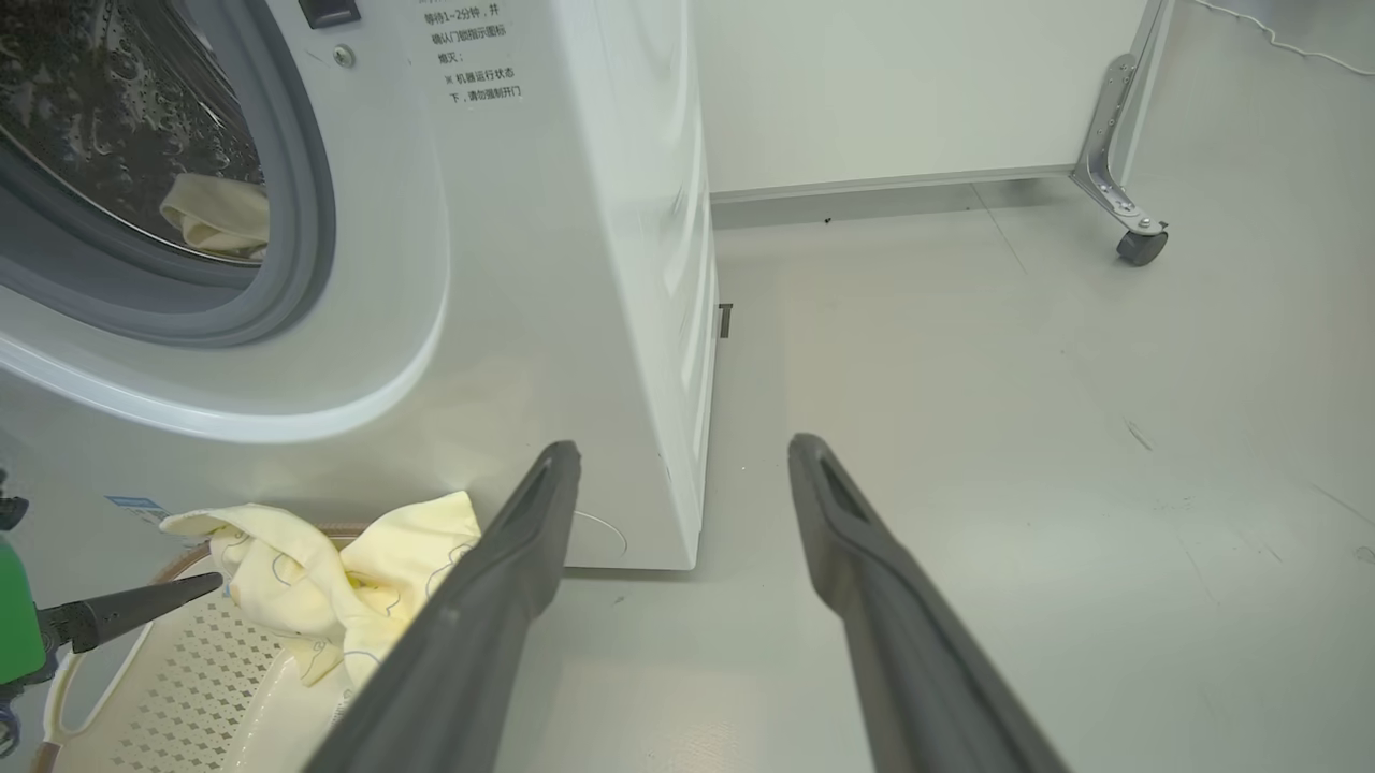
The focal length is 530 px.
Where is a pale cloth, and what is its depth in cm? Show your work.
Location: (216, 216)
Edge pixels: (210, 252), (222, 177)
Size in the image = √((222 − 210)² + (252 − 177)²) = 76 px
Physical size ≈ 5.9 cm
Distance from the camera = focal length × physical size ÷ size in the image = 530 × 5.9 ÷ 76 = 41.1 cm
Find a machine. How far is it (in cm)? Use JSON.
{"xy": [603, 270], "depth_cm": 25.5}
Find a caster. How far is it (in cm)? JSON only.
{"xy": [1139, 244], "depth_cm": 73.9}
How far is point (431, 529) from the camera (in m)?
0.374
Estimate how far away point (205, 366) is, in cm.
36.9
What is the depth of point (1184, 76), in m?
1.167
